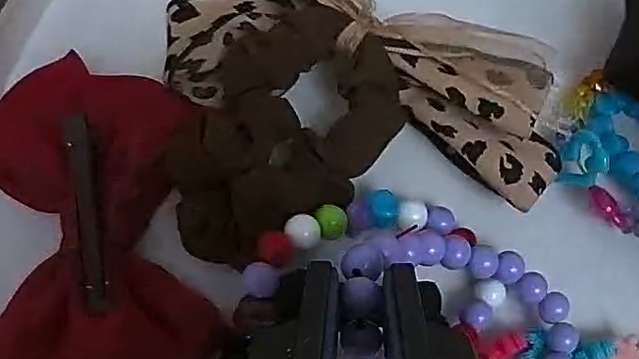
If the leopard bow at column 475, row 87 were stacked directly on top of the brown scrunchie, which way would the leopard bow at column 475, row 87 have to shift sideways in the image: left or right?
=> Left
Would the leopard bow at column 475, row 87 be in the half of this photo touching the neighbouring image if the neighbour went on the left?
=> No
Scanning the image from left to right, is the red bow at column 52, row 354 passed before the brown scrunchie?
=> Yes
